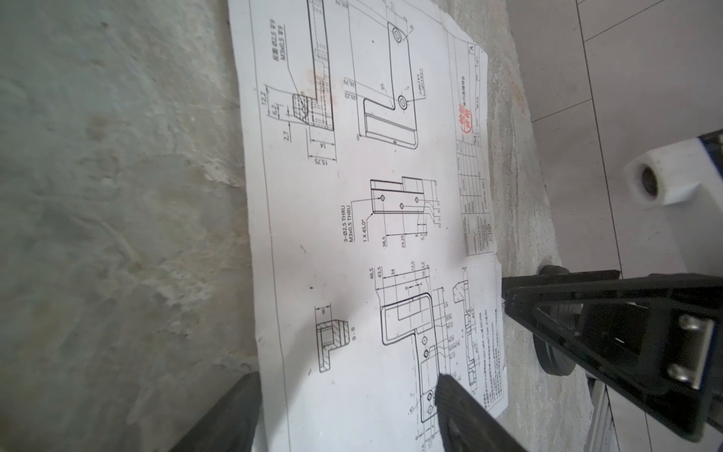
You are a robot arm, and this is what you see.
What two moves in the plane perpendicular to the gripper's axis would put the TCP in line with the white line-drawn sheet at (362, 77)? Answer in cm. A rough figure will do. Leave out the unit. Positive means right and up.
(1, 10)

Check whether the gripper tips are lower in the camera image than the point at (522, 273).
yes

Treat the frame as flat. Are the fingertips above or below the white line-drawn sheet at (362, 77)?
below

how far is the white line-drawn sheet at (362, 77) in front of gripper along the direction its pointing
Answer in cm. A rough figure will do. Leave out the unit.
10

